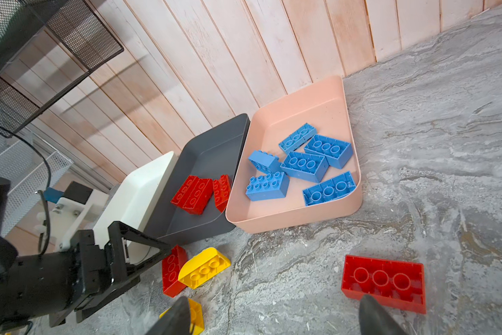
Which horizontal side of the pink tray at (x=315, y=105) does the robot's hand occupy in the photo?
left
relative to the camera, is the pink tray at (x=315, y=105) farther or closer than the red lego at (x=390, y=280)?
farther
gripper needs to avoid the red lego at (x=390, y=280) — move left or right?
left
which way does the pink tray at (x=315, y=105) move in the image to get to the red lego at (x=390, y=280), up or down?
down
